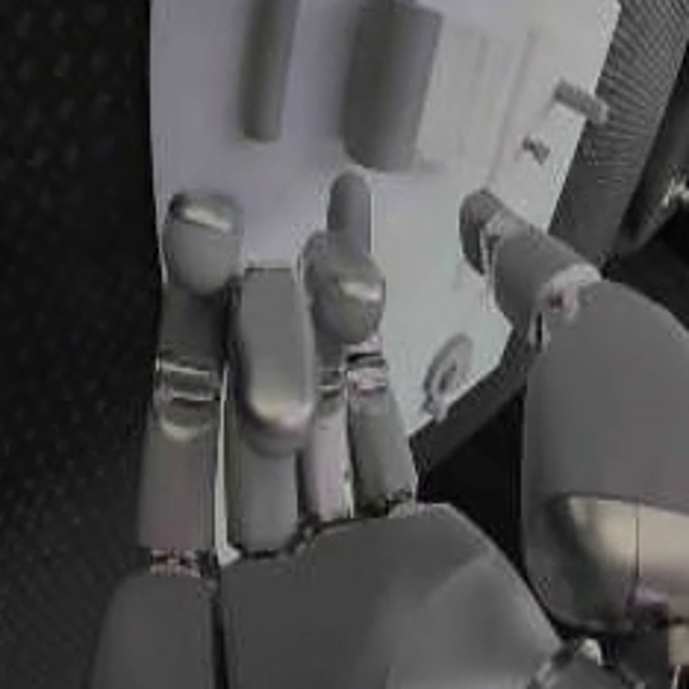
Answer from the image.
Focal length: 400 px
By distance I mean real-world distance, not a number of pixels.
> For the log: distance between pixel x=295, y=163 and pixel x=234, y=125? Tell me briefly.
Roughly 0.034 meters in a straight line.
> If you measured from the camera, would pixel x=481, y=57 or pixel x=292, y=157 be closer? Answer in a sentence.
Pixel x=292, y=157 is nearer the lens.
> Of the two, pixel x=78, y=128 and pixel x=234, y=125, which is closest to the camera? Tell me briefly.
Pixel x=78, y=128, by the look of it.
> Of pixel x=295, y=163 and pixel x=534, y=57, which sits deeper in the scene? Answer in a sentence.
Pixel x=534, y=57 is further away.
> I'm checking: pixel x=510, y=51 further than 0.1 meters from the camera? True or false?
true
